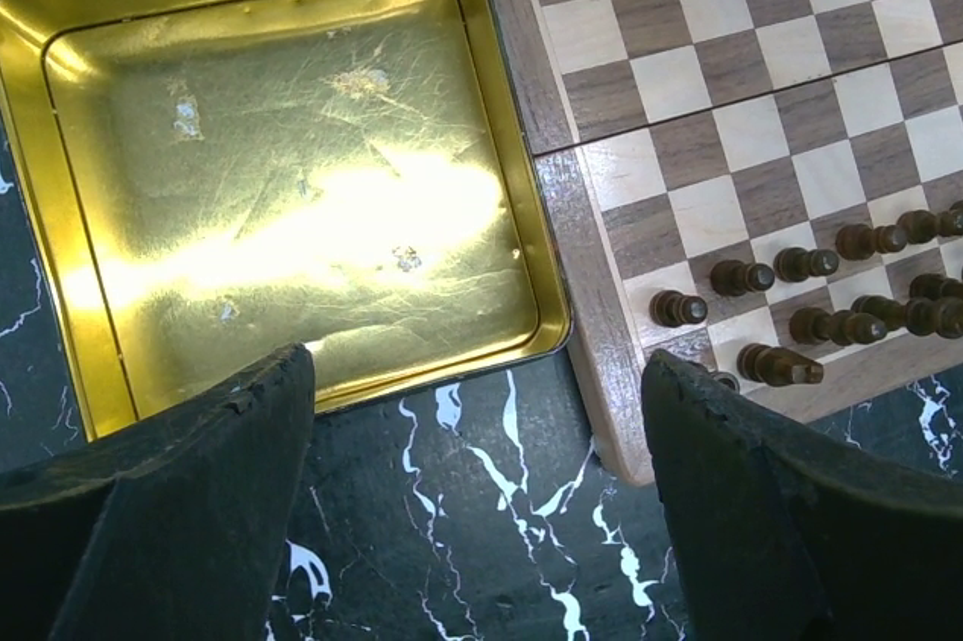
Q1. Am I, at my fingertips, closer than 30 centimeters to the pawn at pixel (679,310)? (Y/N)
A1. Y.

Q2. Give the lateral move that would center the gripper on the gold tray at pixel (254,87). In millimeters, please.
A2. Left by 93 millimeters.

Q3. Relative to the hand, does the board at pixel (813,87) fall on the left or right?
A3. Right.

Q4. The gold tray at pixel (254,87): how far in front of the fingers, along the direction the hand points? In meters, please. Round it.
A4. 0.15 meters.

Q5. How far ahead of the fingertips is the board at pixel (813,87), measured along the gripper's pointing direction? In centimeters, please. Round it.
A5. 17 centimeters.

